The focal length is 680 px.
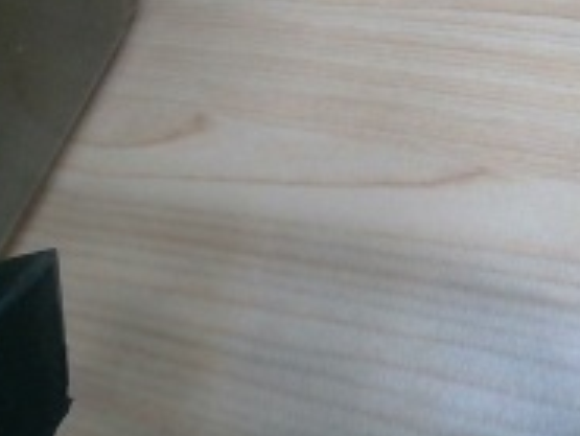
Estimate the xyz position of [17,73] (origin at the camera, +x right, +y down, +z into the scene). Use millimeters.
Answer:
(-55, -29, 137)

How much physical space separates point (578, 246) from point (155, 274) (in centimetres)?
8.7

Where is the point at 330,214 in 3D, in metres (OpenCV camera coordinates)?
(0.009, 0.000, 0.147)

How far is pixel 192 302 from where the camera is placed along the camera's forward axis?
135 mm

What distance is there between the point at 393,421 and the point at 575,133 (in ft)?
0.268

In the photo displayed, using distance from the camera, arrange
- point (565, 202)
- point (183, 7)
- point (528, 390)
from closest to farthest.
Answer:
point (528, 390) < point (565, 202) < point (183, 7)

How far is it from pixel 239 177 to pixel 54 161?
43 mm

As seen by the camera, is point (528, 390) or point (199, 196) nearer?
point (528, 390)

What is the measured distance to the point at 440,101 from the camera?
16.5 centimetres

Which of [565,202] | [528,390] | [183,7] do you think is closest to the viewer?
[528,390]

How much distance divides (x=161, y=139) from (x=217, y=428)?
0.229 feet

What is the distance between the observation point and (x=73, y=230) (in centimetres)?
14.5

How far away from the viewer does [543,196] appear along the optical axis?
149mm

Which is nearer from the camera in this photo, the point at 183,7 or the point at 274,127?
the point at 274,127

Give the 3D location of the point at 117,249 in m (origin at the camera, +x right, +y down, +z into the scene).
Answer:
(-0.036, 0.007, 0.142)

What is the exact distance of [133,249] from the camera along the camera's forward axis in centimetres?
14.2

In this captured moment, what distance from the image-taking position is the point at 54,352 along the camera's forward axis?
0.083 meters

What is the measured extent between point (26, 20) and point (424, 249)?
0.093m

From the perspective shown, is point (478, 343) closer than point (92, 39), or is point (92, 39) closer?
point (478, 343)

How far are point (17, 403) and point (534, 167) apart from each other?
12.0cm

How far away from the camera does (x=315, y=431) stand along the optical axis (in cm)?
12.1

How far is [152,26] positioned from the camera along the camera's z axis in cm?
18.0

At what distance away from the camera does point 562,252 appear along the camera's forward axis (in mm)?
141
